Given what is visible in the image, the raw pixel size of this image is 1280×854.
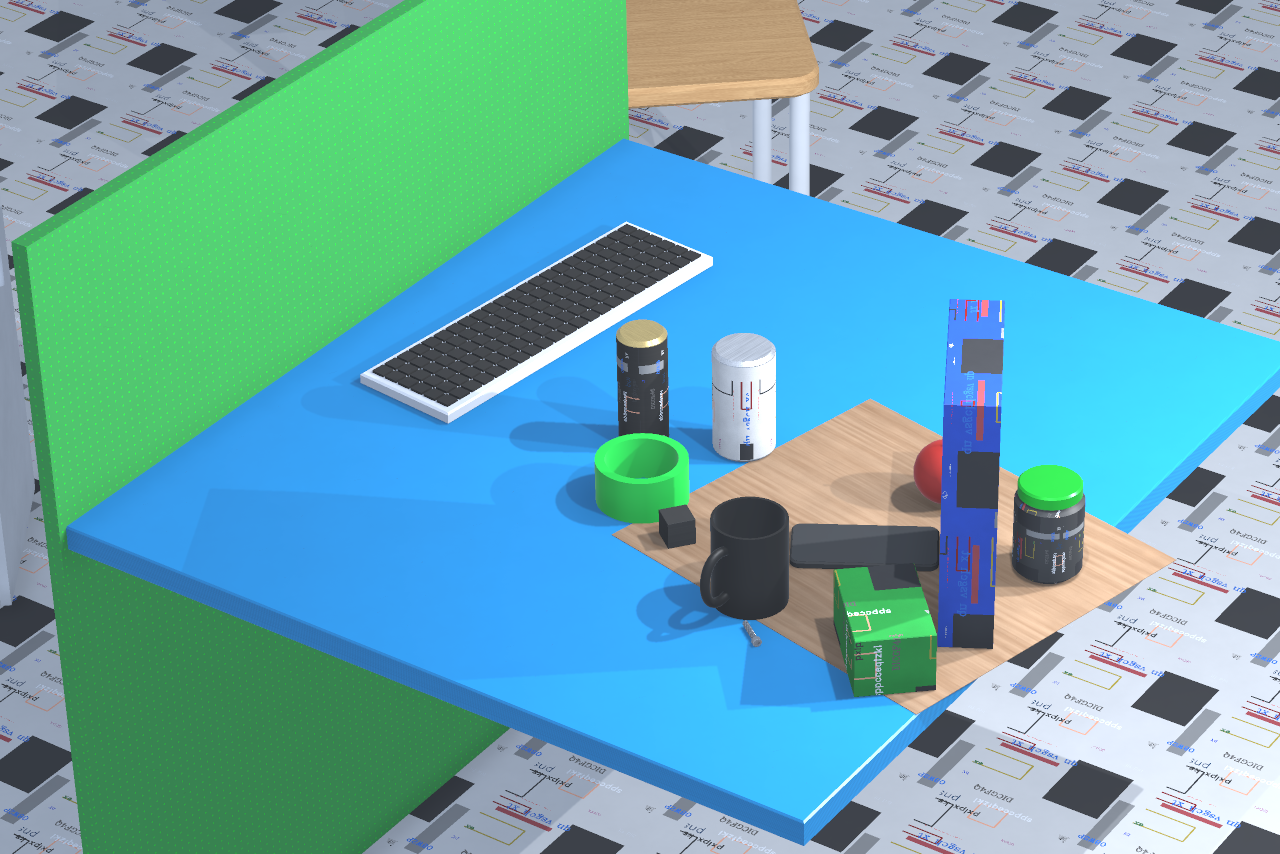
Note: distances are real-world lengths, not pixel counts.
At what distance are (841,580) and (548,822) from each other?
40.92 inches

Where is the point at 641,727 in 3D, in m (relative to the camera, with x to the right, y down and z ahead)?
(0.001, 0.284, 3.778)

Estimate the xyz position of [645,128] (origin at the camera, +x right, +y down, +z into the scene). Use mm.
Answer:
(9, -470, 6299)

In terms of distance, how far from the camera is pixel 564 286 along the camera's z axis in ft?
14.60

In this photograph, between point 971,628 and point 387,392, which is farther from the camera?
point 387,392

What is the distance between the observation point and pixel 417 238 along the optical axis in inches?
176.02

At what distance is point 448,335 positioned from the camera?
4.36 metres

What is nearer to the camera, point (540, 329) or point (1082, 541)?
point (1082, 541)

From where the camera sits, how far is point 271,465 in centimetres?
417.8

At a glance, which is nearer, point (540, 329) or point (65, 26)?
point (540, 329)

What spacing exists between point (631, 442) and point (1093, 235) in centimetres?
201.0

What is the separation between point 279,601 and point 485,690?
0.855 ft

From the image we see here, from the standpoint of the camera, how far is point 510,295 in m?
4.43

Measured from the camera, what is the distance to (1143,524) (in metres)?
5.32

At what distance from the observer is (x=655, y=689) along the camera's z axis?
382.9cm

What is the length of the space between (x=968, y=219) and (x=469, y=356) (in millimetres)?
1853

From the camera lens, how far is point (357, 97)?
4295mm
